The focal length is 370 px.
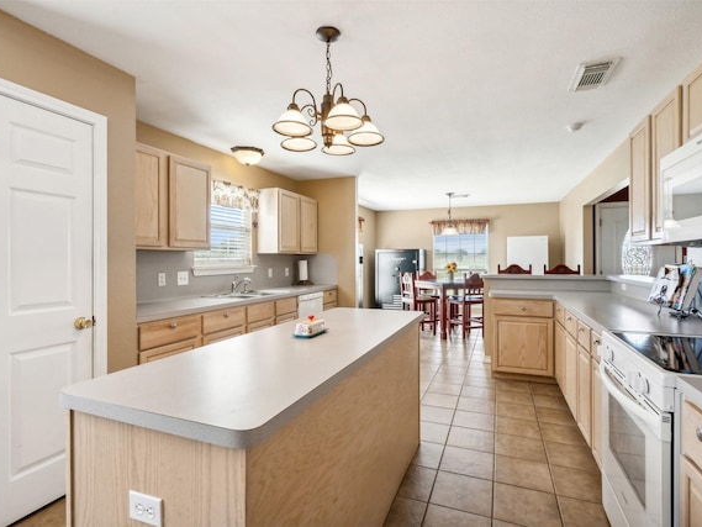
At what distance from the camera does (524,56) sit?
2134mm

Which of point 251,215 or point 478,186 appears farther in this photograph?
point 478,186

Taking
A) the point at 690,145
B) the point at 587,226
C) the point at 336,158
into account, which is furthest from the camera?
the point at 587,226

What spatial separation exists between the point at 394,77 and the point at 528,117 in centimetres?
138

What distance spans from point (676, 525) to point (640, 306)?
1.97m

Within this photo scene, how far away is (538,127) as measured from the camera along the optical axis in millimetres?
3295

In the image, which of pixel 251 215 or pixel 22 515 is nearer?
pixel 22 515

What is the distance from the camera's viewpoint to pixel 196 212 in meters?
3.29

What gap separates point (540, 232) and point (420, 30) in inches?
274

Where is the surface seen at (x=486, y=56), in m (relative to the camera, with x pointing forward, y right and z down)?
(2.14, 0.79, -1.21)

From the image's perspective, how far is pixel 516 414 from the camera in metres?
2.94

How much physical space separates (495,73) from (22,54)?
8.54ft

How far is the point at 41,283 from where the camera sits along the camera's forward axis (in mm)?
1944

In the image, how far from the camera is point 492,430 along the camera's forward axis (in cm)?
268

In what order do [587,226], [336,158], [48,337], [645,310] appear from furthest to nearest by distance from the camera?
1. [587,226]
2. [336,158]
3. [645,310]
4. [48,337]

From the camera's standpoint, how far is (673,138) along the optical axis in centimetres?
201

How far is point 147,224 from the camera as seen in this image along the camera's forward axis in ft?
9.27

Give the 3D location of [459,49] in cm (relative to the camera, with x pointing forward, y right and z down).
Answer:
(208, 62, -121)

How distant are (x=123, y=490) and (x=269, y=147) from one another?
347 cm

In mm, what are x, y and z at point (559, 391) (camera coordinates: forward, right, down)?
(3406, 1948, 1198)

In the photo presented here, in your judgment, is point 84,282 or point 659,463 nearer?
point 659,463

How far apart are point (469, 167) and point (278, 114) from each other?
2730mm

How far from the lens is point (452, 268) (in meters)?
6.12
